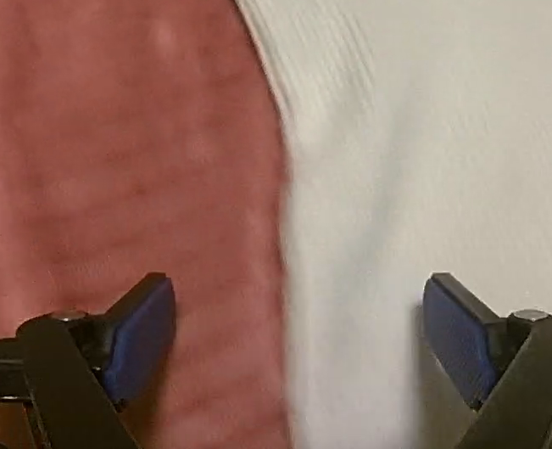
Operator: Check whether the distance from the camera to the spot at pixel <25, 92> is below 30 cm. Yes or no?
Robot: Yes.
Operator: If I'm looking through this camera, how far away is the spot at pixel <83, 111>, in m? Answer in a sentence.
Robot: The depth of the spot at pixel <83, 111> is 0.20 m.
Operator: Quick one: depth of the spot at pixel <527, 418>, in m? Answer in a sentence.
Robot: The spot at pixel <527, 418> lies at roughly 0.08 m from the camera.
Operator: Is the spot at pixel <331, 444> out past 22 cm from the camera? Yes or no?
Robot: No.
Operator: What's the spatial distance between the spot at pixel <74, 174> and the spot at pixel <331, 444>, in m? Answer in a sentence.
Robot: The spot at pixel <74, 174> and the spot at pixel <331, 444> are 0.11 m apart.
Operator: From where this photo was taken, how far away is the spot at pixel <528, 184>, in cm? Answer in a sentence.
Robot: The range from the camera to the spot at pixel <528, 184> is 19 cm.
